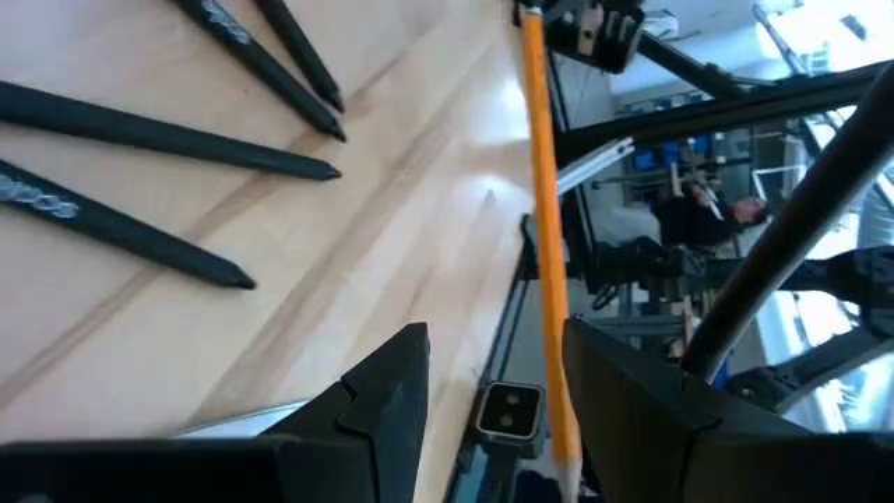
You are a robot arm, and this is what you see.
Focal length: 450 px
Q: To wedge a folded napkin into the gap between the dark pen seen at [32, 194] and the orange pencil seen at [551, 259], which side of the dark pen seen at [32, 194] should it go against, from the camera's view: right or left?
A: right
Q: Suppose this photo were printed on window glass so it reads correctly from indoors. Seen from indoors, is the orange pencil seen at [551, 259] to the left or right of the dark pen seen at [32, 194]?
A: right
